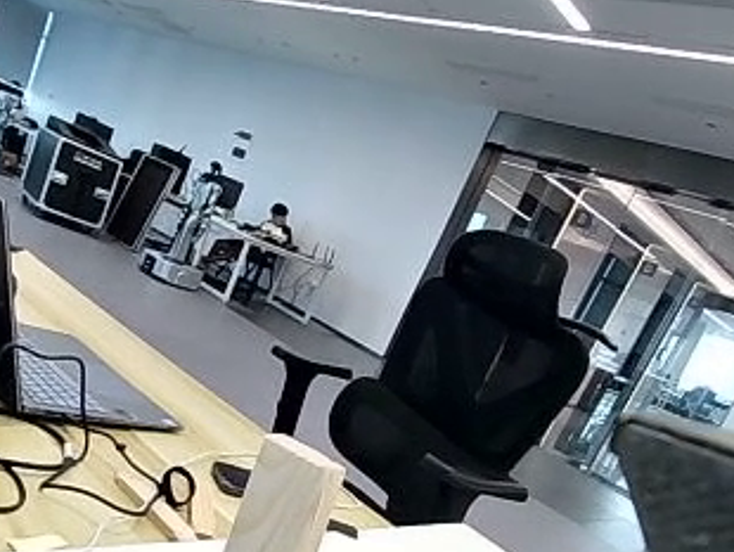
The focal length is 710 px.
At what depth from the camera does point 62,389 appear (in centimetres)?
88.2

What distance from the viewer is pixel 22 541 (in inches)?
21.28

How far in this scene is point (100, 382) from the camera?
988 millimetres

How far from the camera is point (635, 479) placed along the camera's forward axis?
0.300ft

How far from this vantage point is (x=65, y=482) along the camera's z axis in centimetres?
66.8
